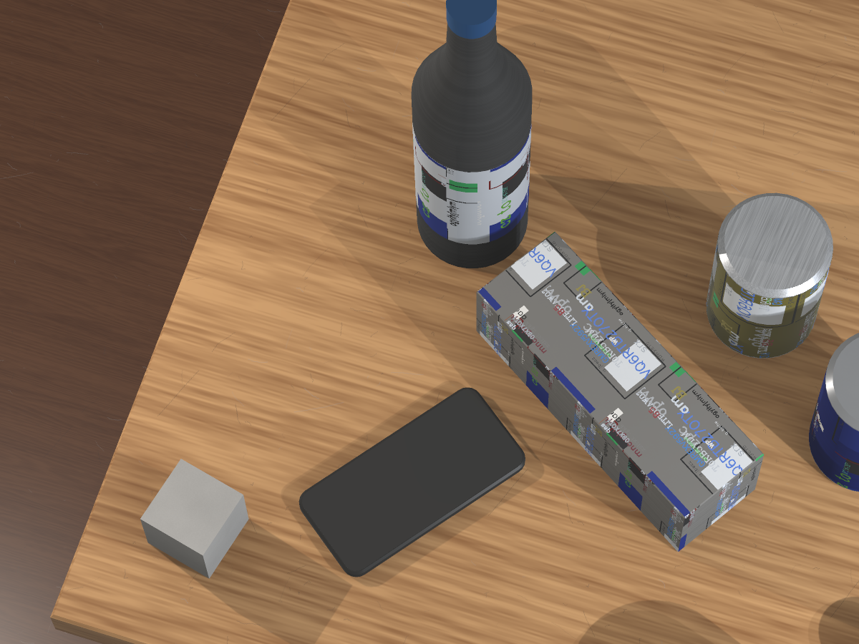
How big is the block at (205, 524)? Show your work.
Actual size ~ 6.1 cm
Edge pixels: (156, 495), (233, 541)
Apparent size = sqrt((233 - 156)**2 + (541 - 495)**2) = 90 px
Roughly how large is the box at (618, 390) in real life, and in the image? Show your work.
Actual size ~ 21.3 cm
Edge pixels: (506, 268), (727, 510)
Apparent size = sqrt((727 - 506)**2 + (510 - 268)**2) = 328 px
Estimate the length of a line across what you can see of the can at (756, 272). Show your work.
Actual size ~ 7.2 cm
Edge pixels: (714, 261), (822, 290)
Apparent size = sqrt((822 - 714)**2 + (290 - 261)**2) = 112 px
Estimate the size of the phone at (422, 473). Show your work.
Actual size ~ 14.2 cm
Edge pixels: (322, 540), (501, 422)
Apparent size = sqrt((501 - 322)**2 + (540 - 422)**2) = 214 px
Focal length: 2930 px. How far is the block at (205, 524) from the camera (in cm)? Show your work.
Distance from the camera = focal length * actual size / apparent size = 2930 * 6.1 / 90 = 198.6 cm
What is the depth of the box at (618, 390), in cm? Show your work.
Distance from the camera = focal length * actual size / apparent size = 2930 * 21.3 / 328 = 190.3 cm
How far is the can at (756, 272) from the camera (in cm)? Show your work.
Distance from the camera = focal length * actual size / apparent size = 2930 * 7.2 / 112 = 188.4 cm
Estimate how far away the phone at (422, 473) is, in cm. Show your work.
Distance from the camera = focal length * actual size / apparent size = 2930 * 14.2 / 214 = 194.4 cm
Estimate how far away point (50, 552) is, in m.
2.57
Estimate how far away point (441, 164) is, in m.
1.86
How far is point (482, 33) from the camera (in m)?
1.74
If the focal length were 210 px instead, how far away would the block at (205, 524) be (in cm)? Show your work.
Distance from the camera = focal length * actual size / apparent size = 210 * 6.1 / 90 = 14.2 cm
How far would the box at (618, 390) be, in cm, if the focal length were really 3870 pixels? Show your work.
Distance from the camera = focal length * actual size / apparent size = 3870 * 21.3 / 328 = 251.3 cm
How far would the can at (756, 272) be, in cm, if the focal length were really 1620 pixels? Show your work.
Distance from the camera = focal length * actual size / apparent size = 1620 * 7.2 / 112 = 104.1 cm
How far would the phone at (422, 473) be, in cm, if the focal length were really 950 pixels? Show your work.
Distance from the camera = focal length * actual size / apparent size = 950 * 14.2 / 214 = 63.0 cm
